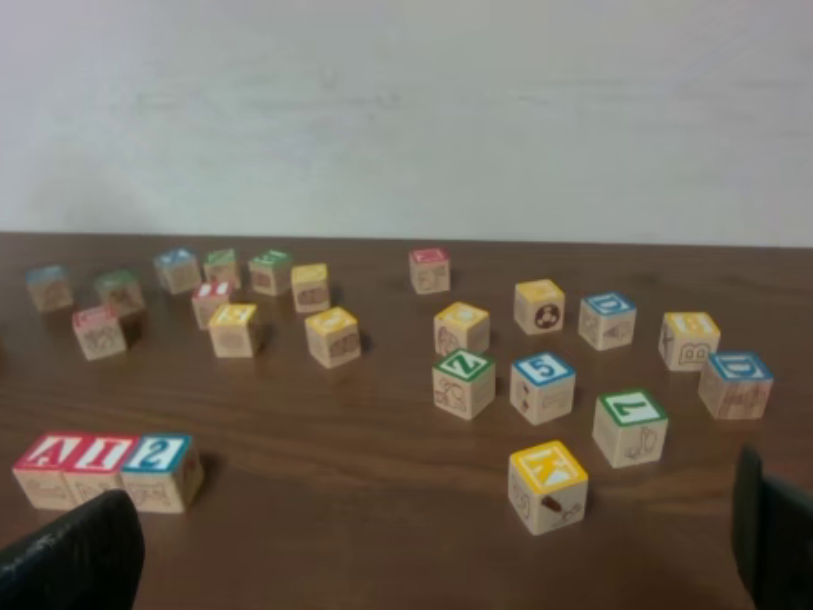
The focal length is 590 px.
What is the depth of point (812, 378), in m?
0.40
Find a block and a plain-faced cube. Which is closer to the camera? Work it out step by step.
Block: at (547, 472), depth ≈ 29.5 cm
Plain-faced cube: at (735, 382), depth ≈ 35.1 cm
Comparison: 29.5 < 35.1
Closer: block
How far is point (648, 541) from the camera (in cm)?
29.3
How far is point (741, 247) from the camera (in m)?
0.58
